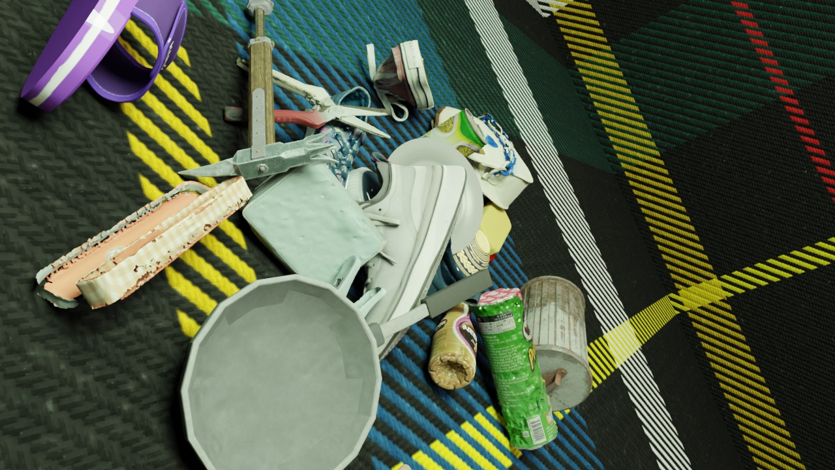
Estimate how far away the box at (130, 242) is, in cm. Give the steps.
Edges: (49, 302), (245, 179)
Physical span parallel to the image plane: about 18.2 cm
Span in pixels = sqrt((245 - 49)^2 + (302 - 179)^2) = 231 px
Focal length: about 600 px
Depth = focal length * physical span / span in pixels = 600 * 18.2 / 231 = 47.3 cm
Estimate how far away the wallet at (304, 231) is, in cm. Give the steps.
Edges: (258, 186), (334, 284)
Physical span parallel to the image plane: about 12.8 cm
Span in pixels = sqrt((334 - 258)^2 + (284 - 186)^2) = 124 px
Depth = focal length * physical span / span in pixels = 600 * 12.8 / 124 = 61.9 cm
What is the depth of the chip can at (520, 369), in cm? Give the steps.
Edges: (495, 289), (537, 448)
Physical span parallel to the image plane: about 23.4 cm
Span in pixels = sqrt((537 - 495)^2 + (448 - 289)^2) = 164 px
Depth = focal length * physical span / span in pixels = 600 * 23.4 / 164 = 85.6 cm
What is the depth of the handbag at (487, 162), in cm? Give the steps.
Edges: (438, 109), (523, 190)
Physical span parallel to the image plane: about 21.5 cm
Span in pixels = sqrt((523 - 438)^2 + (190 - 109)^2) = 117 px
Depth = focal length * physical span / span in pixels = 600 * 21.5 / 117 = 110.3 cm
